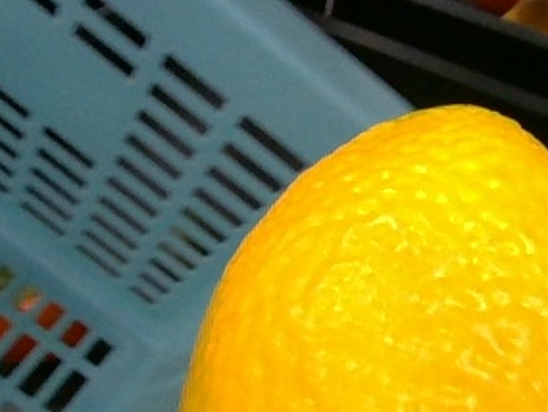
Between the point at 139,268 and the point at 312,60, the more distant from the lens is the point at 139,268.
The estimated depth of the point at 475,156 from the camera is 7.9 centimetres.
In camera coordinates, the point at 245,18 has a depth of 22.3 centimetres.
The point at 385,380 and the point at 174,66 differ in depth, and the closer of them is the point at 385,380.
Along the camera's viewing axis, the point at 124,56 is 25.3 centimetres out.
